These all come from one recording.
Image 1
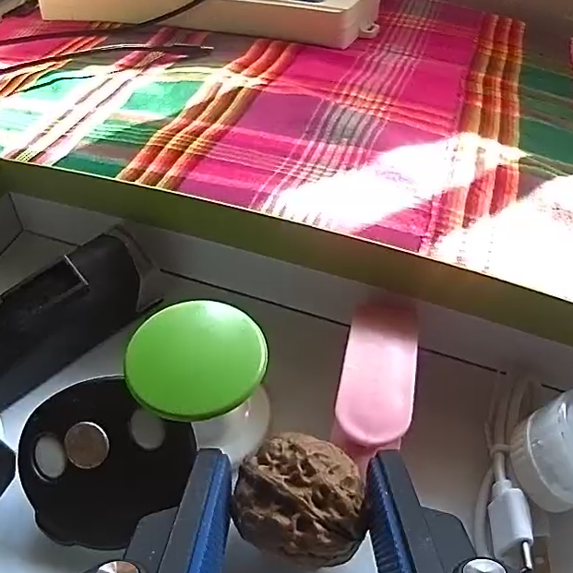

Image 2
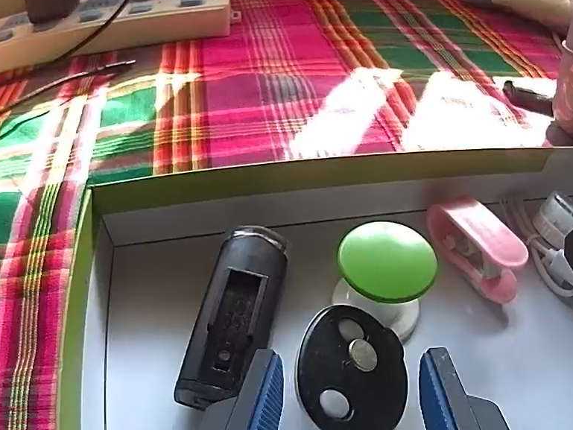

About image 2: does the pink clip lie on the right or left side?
Right.
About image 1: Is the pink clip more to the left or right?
Right.
